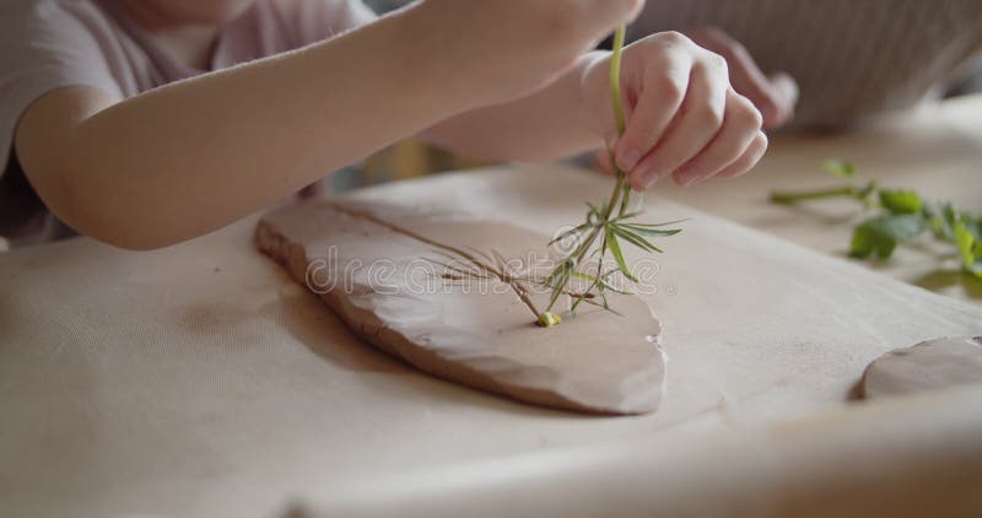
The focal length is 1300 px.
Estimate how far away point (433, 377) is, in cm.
56.9
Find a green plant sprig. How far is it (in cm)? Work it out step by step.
Location: (604, 227)
Edge pixels: (575, 313), (624, 28)
Apparent span = √((624 − 575)² + (313 − 28)²) = 289 px
True span ≈ 13.5 cm
Depth = focal length × true span ÷ apparent span = 1300 × 13.5 ÷ 289 = 60.7 cm
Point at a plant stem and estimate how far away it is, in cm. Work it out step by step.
Location: (619, 173)
Edge pixels: (550, 311), (624, 28)
Apparent span = √((624 − 550)² + (311 − 28)²) = 293 px
True span ≈ 13.3 cm
Depth = focal length × true span ÷ apparent span = 1300 × 13.3 ÷ 293 = 59.0 cm
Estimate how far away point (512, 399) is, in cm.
54.7
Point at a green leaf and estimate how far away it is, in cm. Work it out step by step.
Location: (885, 235)
Edge pixels: (850, 248), (923, 219)
Apparent span = √((923 − 850)² + (248 − 219)²) = 79 px
True span ≈ 4.4 cm
Depth = focal length × true span ÷ apparent span = 1300 × 4.4 ÷ 79 = 72.4 cm
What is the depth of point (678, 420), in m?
0.53
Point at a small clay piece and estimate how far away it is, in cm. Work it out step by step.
Location: (469, 303)
Edge pixels: (263, 219), (661, 384)
Apparent span = √((661 − 263)² + (384 − 219)²) = 431 px
True span ≈ 20.0 cm
Depth = focal length × true span ÷ apparent span = 1300 × 20.0 ÷ 431 = 60.3 cm
